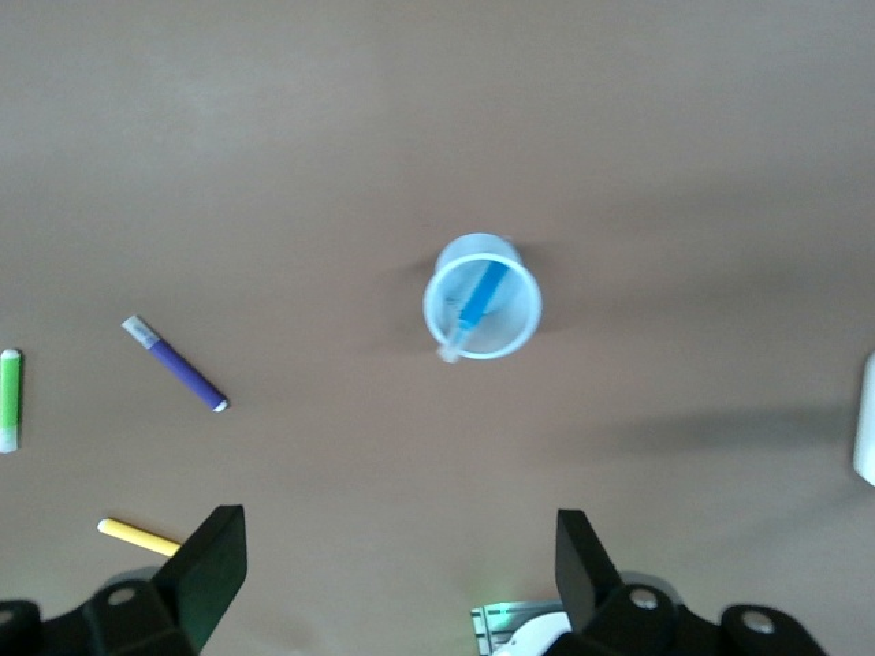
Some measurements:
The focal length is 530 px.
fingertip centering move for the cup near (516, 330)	7.8 cm to the right and 2.6 cm up.
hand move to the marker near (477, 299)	4.5 cm to the right, 5.1 cm up and 29.7 cm forward.
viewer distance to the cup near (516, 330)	45.2 cm.
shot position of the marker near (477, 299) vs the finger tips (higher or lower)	Higher.
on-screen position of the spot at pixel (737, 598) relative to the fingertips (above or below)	Below.
